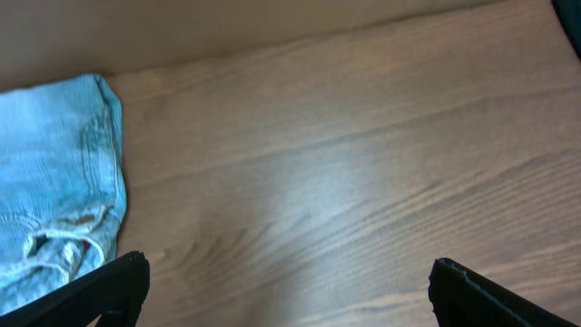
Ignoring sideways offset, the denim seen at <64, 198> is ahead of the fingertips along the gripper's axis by 8 in.
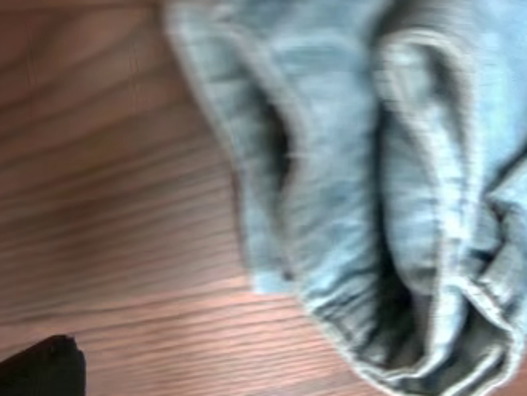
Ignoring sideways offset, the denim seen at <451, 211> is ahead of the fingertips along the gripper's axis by 3 in.
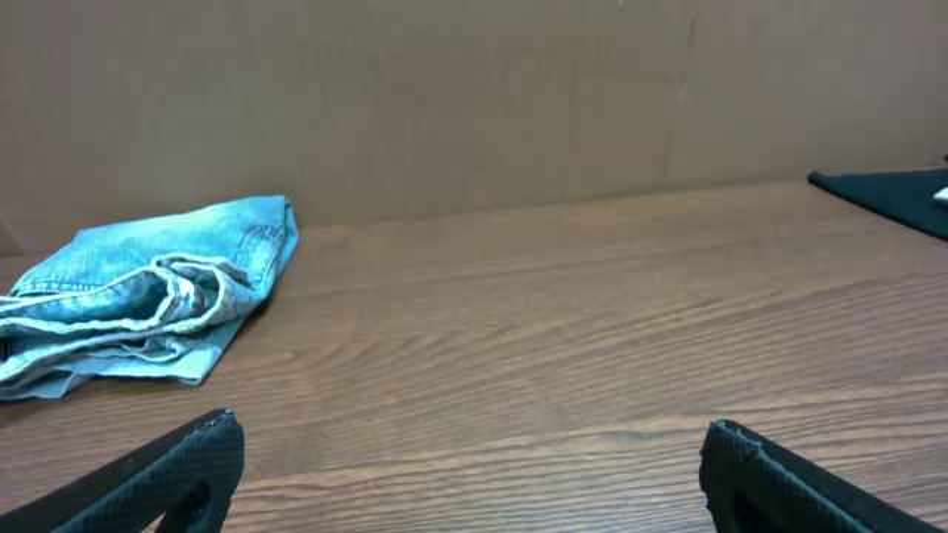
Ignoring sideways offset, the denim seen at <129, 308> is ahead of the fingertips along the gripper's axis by 9 in.
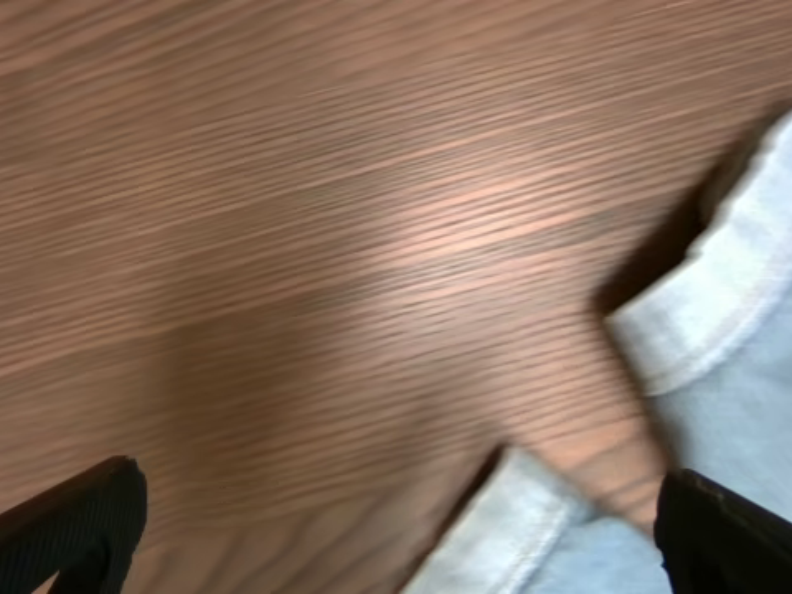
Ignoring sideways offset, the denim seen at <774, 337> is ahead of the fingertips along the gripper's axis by 5 in.
